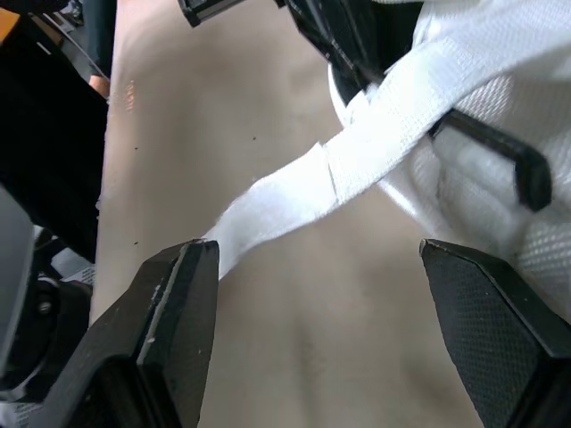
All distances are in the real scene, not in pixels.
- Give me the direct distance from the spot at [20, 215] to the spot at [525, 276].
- About 0.272m apart.
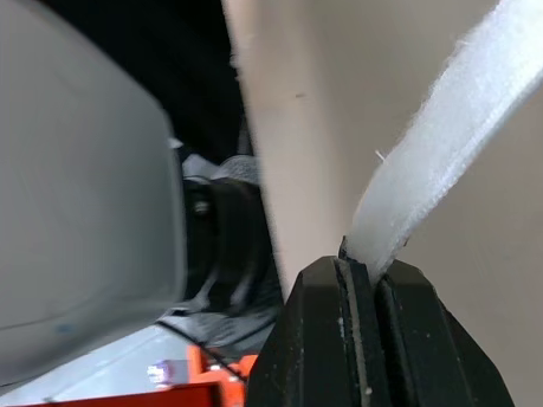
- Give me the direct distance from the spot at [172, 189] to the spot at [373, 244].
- About 0.171m apart.
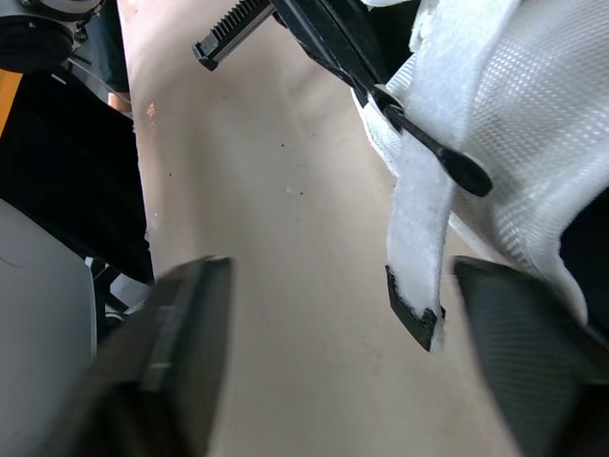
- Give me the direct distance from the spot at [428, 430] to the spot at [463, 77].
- About 0.102m apart.
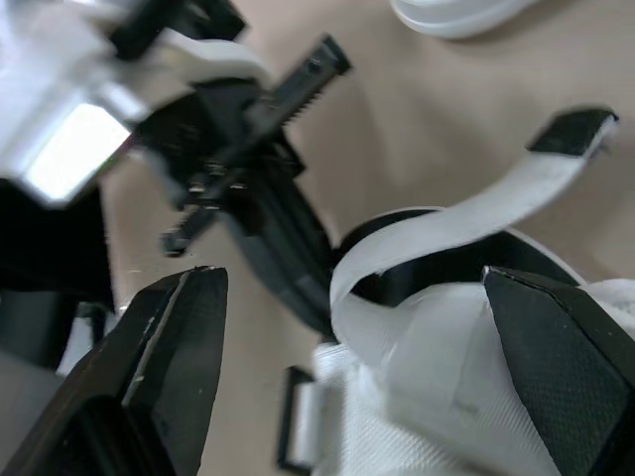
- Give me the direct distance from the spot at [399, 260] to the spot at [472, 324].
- About 0.026m apart.
